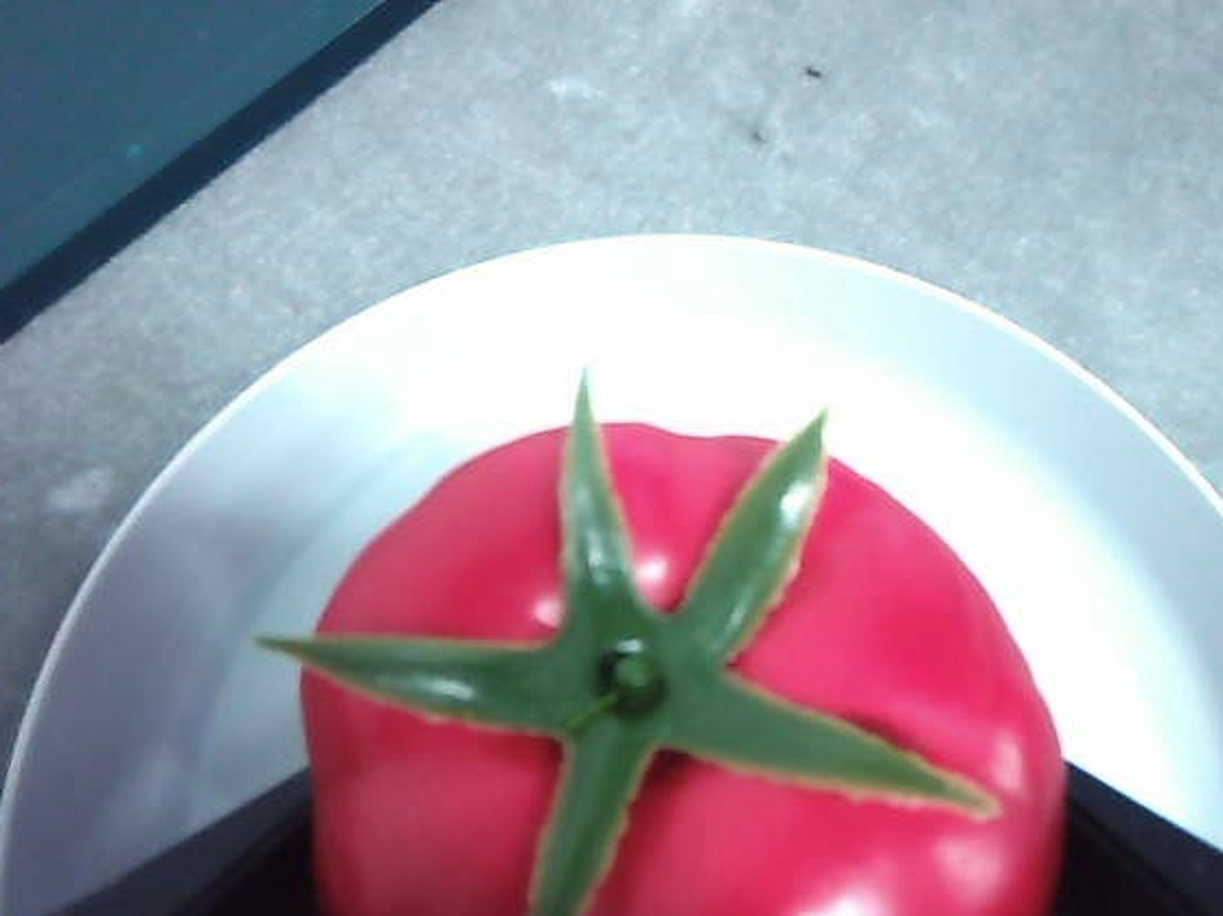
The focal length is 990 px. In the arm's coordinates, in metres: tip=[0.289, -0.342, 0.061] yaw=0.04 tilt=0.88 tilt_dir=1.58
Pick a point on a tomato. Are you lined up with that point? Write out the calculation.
Tomato: pixel (766, 910)
Where the gripper would land, going straight down: (694, 766)
Error right in the image ≈ 0.003 m
Error up in the image ≈ -0.024 m
Image right, in the arm's axes = (cos(yaw), sin(yaw)) = (cos(0.04), sin(0.04)) = (0.999, 0.040)
Image up, in the arm's axes = (-sin(yaw), cos(yaw)) = (-0.040, 0.999)
Move = error right × image right + error up × image up = 0.003 × (0.999, 0.040) + (-0.024) × (-0.040, 0.999) = (0.004, -0.024) m
Target = tip + move = (0.289, -0.342) + (0.004, -0.024) = (0.293, -0.366) m
Length of the move = √(0.004² + (-0.024)²) = 0.024 m
Lined up (within 0.02 m)? 0.024 ≥ 0.02, so no
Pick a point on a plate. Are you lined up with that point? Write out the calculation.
Plate: pixel (1164, 640)
Where the gripper would land, going straight down: (694, 766)
Error right in the image ≈ 0.079 m
Error up in the image ≈ 0.031 m
Image right, in the arm's axes = (cos(yaw), sin(yaw)) = (cos(0.04), sin(0.04)) = (0.999, 0.040)
Image up, in the arm's axes = (-sin(yaw), cos(yaw)) = (-0.040, 0.999)
Move = error right × image right + error up × image up = 0.079 × (0.999, 0.040) + 0.031 × (-0.040, 0.999) = (0.078, 0.034) m
Target = tip + move = (0.289, -0.342) + (0.078, 0.034) = (0.367, -0.308) m
Length of the move = √(0.078² + 0.034²) = 0.085 m
Lined up (within 0.02 m)? 0.085 ≥ 0.02, so no
